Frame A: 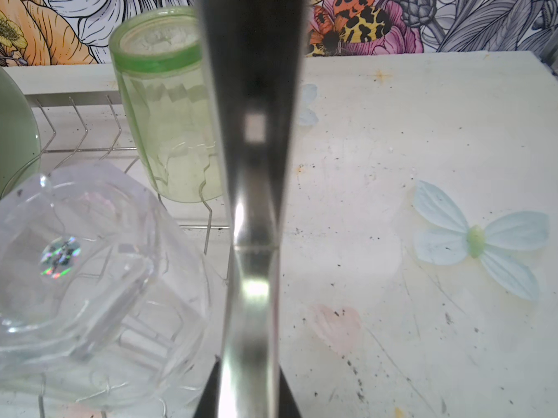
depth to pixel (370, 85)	38.0 centimeters.
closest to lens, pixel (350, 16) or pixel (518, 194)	Pixel (518, 194).
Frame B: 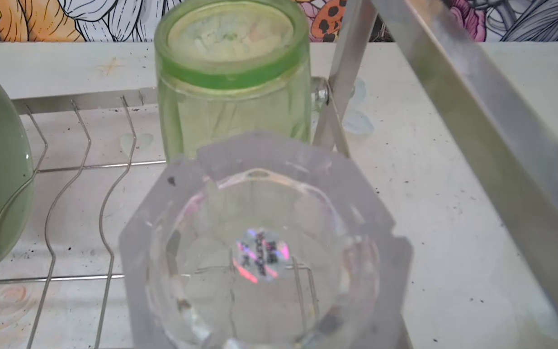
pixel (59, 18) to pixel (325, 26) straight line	36.0 centimeters.
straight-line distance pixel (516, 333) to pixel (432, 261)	5.6 centimeters.
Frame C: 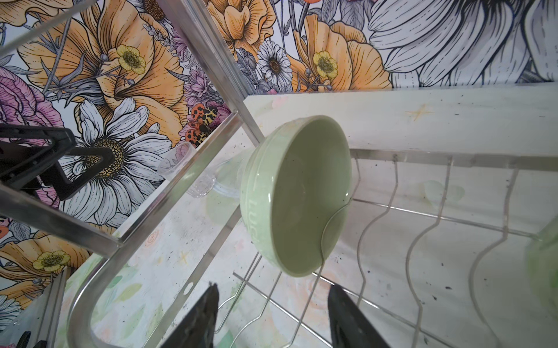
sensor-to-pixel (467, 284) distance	15.7 centimeters.
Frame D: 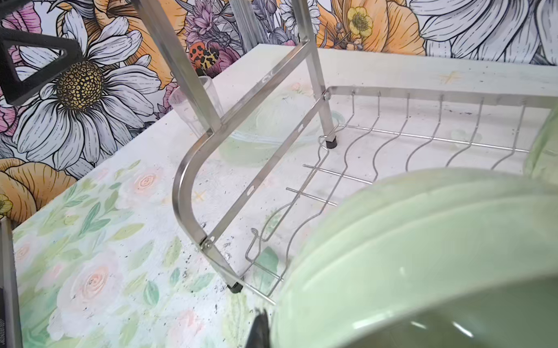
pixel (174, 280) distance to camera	33.7 centimeters.
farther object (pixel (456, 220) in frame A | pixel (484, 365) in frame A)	Pixel (456, 220) in frame A.
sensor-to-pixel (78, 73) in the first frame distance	40.9 centimeters.
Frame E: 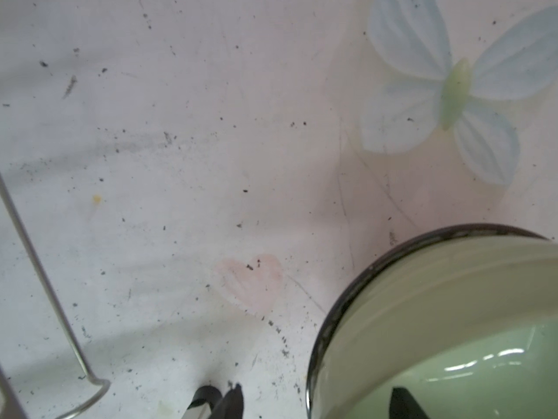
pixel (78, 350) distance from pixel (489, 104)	24.8 centimeters.
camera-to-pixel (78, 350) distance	16.9 centimeters.
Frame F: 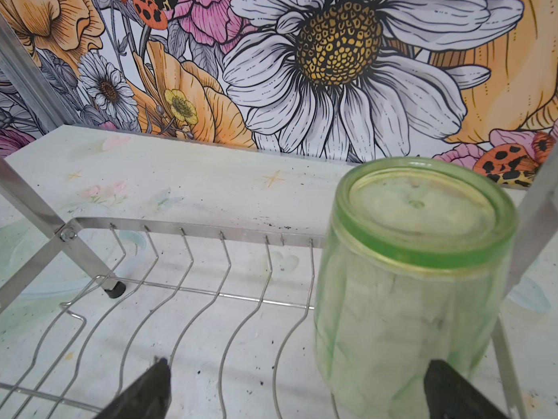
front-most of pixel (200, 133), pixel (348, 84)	Pixel (348, 84).
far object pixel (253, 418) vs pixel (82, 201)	Pixel (82, 201).
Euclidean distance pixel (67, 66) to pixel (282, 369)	64.2 centimeters.
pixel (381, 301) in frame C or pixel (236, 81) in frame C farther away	Pixel (236, 81) in frame C.
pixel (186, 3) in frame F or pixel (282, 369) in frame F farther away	Pixel (186, 3) in frame F.
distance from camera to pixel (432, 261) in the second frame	23.5 centimeters.
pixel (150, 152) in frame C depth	59.3 centimeters.
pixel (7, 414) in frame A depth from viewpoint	16.1 centimeters.
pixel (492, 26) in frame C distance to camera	23.9 centimeters.
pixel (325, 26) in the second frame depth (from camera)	42.2 centimeters.
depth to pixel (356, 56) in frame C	37.3 centimeters.
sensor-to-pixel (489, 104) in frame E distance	14.1 centimeters.
